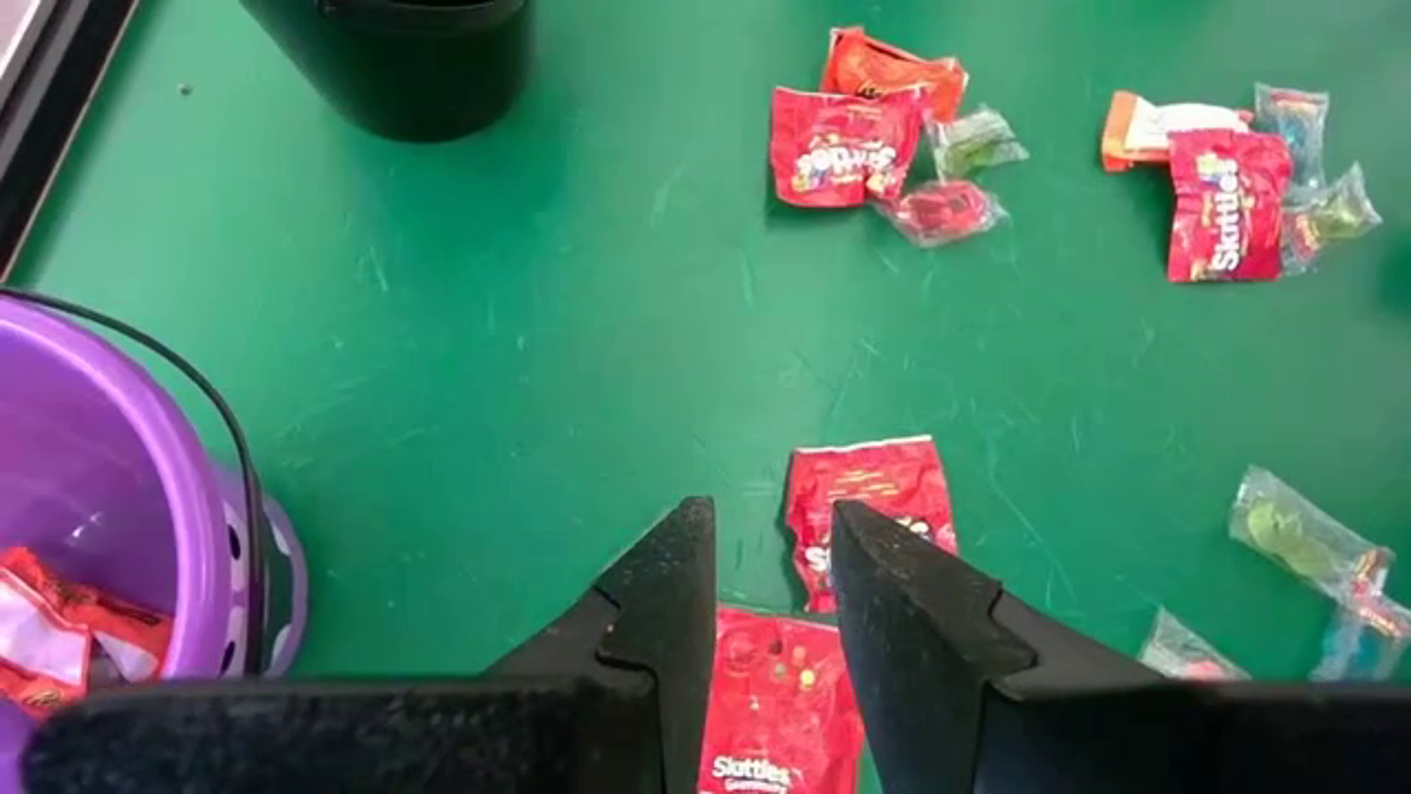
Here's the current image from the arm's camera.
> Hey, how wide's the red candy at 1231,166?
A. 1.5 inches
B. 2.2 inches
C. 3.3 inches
B.
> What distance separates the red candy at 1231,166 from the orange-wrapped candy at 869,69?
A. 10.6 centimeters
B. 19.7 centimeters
B.
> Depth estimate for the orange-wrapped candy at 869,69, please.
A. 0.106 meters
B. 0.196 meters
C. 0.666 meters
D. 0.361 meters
D.
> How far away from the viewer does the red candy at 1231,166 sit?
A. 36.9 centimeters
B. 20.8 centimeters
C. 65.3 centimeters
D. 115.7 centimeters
A.
